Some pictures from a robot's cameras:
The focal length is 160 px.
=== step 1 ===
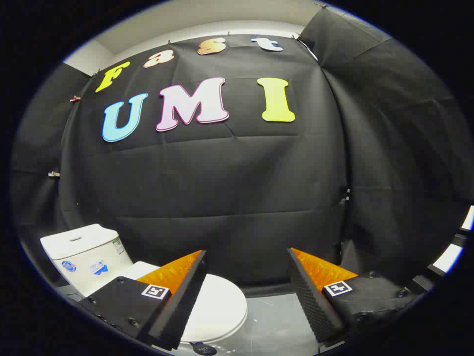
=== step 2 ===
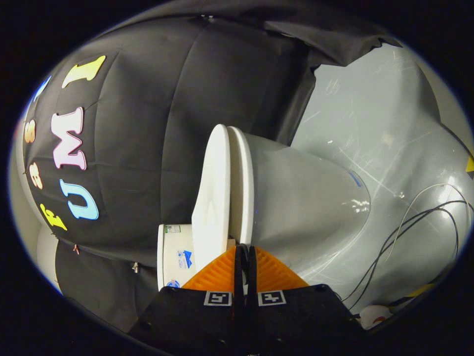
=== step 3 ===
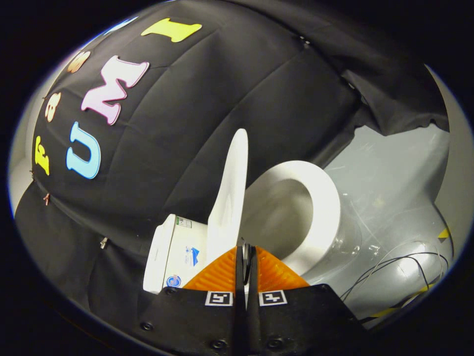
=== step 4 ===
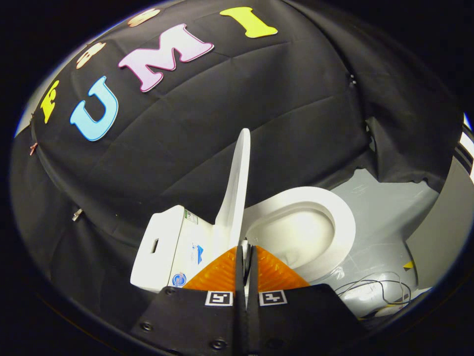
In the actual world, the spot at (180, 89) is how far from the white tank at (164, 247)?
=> ~0.656 metres
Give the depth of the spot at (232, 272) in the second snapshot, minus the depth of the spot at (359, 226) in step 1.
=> -0.479 metres
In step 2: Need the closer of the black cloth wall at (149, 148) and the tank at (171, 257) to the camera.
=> The tank
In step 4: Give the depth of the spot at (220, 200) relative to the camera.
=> ~0.846 metres
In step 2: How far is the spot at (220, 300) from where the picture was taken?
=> ~0.058 metres
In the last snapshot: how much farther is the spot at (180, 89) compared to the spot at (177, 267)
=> ~0.173 metres
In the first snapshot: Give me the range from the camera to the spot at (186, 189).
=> ~0.685 metres
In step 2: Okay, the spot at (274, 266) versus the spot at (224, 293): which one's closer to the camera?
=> The spot at (224, 293)
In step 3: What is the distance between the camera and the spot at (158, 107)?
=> ~0.565 metres
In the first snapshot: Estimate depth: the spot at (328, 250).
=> ~0.679 metres
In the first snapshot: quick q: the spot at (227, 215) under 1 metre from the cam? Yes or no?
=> Yes
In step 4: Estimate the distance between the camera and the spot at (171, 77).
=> ~0.495 metres
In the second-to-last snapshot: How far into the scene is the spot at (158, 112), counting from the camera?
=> ~0.577 metres
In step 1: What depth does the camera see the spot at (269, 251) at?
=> ~0.674 metres
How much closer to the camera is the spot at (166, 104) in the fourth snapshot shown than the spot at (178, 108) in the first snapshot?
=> 0.146 metres
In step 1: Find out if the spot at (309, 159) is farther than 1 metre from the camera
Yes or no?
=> No
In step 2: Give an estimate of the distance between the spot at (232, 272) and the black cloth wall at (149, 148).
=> ~0.695 metres
